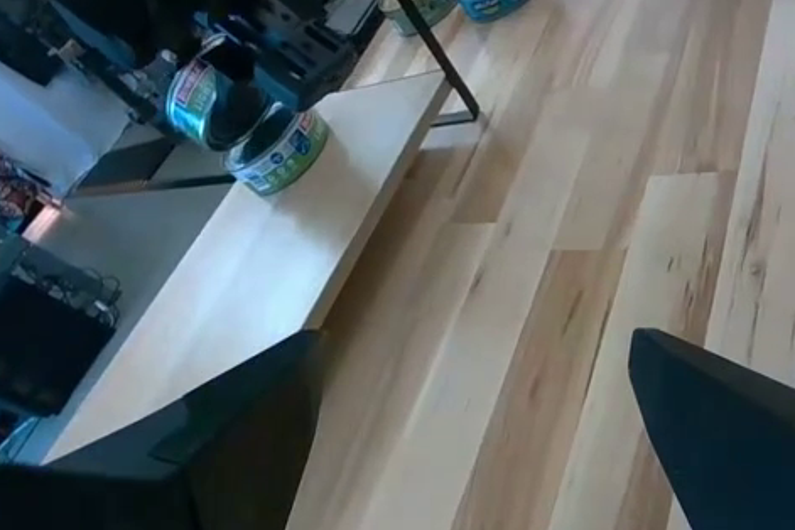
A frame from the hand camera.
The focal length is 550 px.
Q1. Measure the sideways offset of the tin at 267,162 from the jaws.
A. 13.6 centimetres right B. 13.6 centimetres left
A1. B

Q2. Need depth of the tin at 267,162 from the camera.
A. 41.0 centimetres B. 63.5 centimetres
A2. A

